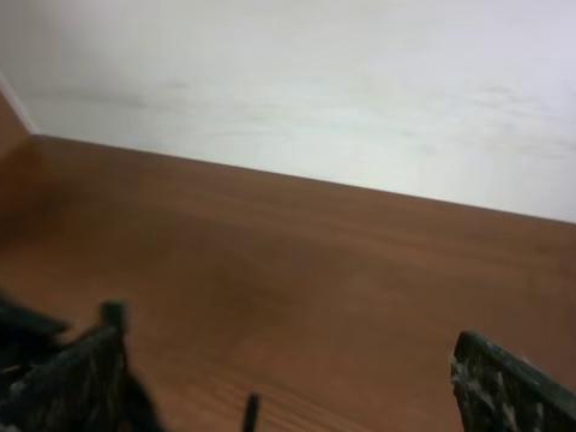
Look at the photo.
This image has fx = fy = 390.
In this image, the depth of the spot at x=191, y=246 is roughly 25.6 in.
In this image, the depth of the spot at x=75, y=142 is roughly 37.7 in.
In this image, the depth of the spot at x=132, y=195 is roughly 30.4 in.
